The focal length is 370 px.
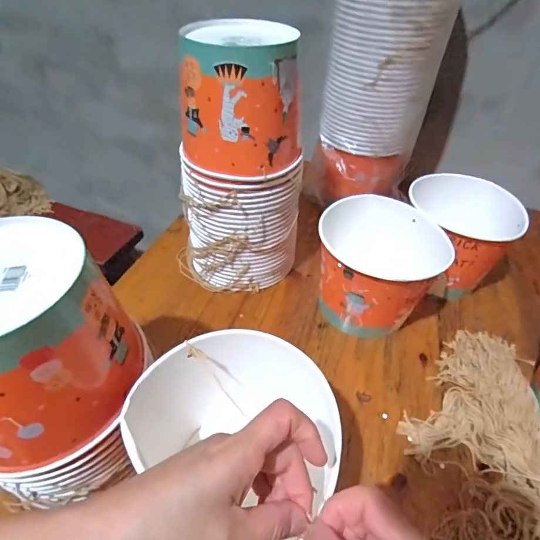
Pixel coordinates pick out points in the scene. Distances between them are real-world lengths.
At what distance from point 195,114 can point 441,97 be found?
0.527m

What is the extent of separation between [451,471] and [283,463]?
0.250 m

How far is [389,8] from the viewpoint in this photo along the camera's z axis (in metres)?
0.493

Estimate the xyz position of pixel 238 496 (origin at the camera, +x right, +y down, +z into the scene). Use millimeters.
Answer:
(-17, 124, 201)

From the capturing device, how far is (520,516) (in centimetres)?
31.8

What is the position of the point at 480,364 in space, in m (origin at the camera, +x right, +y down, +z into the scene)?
(0.268, 0.120, 0.468)

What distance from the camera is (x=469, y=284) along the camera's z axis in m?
0.553

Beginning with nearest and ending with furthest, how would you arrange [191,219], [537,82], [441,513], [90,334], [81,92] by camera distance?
[90,334], [441,513], [191,219], [537,82], [81,92]

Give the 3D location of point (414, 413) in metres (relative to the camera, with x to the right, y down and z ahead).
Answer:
(0.168, 0.168, 0.430)

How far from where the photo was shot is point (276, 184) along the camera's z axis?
45.6 centimetres

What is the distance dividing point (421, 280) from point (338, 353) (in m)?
0.147

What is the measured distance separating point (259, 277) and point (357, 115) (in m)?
0.300

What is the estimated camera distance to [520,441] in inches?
14.93

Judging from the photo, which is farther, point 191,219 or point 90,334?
point 191,219

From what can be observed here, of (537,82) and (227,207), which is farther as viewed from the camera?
(537,82)

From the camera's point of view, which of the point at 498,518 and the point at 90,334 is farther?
the point at 498,518

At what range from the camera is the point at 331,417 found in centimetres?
28.7

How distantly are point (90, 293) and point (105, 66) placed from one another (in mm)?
959

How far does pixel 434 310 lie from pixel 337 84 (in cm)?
38.5

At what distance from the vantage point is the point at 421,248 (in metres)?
0.446

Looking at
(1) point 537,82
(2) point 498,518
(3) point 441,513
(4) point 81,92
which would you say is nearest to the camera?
(2) point 498,518

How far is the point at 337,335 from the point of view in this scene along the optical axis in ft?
1.671

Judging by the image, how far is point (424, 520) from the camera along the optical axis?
353 millimetres
